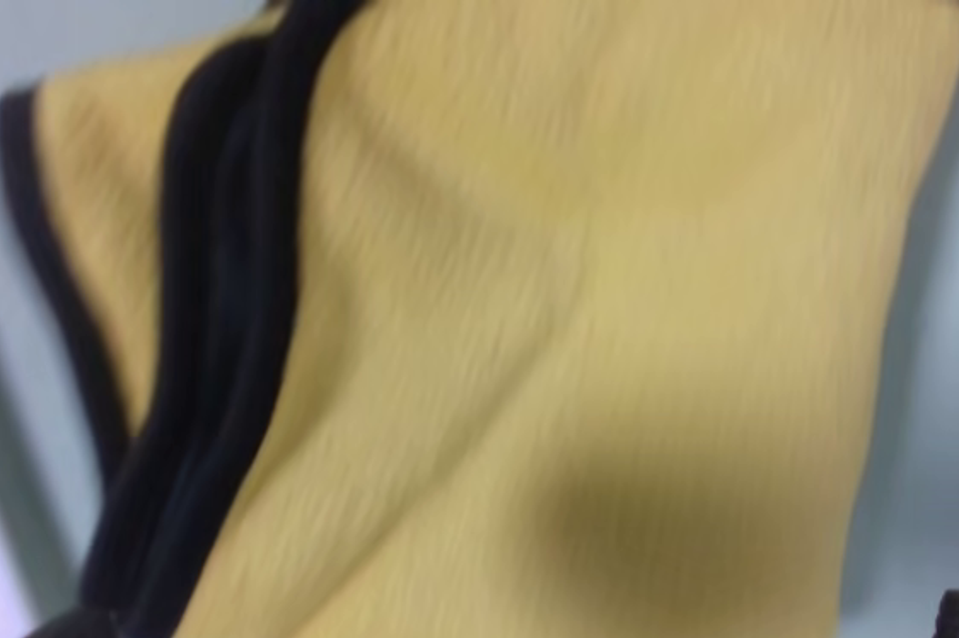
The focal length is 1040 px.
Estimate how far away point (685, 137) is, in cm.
19.0
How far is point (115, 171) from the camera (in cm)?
21.0
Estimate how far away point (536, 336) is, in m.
0.199
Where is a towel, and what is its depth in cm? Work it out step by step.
Pixel: (545, 343)
Edge pixels: (65, 341), (879, 341)
Apparent size = 879 - 65 = 814 px
Physical size ≈ 16.5 cm
Distance = focal length × physical size / apparent size = 1040 × 16.5 / 814 = 21.1 cm
